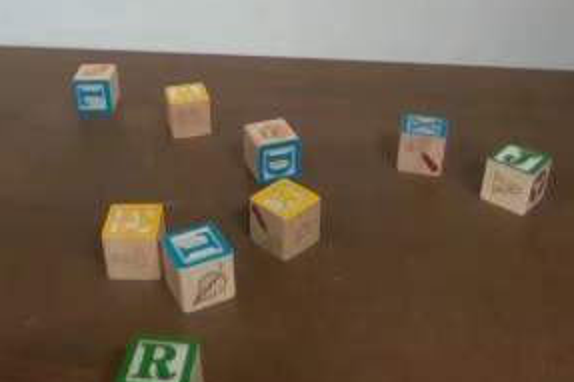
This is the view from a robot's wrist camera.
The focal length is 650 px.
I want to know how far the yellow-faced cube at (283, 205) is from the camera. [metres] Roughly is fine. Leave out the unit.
0.37
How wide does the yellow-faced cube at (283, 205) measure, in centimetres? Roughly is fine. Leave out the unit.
4
